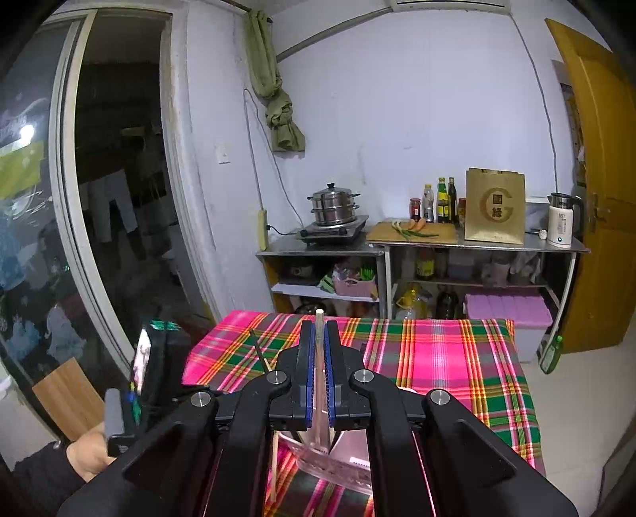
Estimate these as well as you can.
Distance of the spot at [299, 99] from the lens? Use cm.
139.9cm
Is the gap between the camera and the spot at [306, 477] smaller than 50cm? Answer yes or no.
Yes
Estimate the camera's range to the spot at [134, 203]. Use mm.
2173mm
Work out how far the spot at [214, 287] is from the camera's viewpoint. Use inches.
48.9in
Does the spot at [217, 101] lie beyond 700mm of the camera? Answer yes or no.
Yes
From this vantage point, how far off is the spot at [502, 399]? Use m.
0.283m
